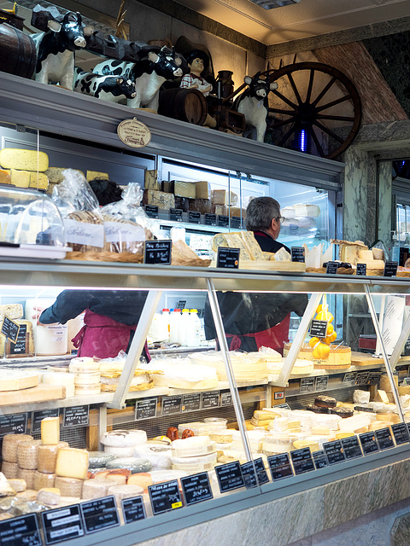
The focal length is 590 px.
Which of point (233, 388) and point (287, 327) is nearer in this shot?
point (233, 388)

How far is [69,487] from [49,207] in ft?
2.58

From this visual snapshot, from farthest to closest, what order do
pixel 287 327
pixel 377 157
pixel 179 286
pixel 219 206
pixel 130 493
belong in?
pixel 377 157 → pixel 219 206 → pixel 287 327 → pixel 179 286 → pixel 130 493

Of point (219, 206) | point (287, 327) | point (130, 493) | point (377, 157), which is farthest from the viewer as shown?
point (377, 157)

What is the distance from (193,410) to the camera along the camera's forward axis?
2232mm

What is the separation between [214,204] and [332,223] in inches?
59.9

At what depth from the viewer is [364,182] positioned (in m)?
5.70

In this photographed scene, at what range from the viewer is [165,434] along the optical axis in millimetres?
2150

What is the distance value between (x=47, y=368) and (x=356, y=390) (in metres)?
1.50

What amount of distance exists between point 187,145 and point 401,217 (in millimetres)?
3087

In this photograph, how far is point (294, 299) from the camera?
2.46 metres

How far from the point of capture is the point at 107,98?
148 inches

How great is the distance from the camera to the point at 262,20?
5.42 m

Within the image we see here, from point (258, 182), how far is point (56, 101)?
2.00 meters

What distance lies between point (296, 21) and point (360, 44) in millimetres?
629

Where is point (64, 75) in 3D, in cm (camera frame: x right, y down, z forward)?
(-86, -120, 356)

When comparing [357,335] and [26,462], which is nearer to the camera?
[26,462]

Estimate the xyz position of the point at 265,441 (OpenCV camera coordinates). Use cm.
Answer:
(22, 62, 215)

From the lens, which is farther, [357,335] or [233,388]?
[357,335]

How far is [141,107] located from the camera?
158 inches

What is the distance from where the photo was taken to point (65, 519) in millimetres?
1401

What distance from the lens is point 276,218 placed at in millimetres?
3504

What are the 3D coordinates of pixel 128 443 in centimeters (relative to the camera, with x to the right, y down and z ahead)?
(-26, 58, 198)
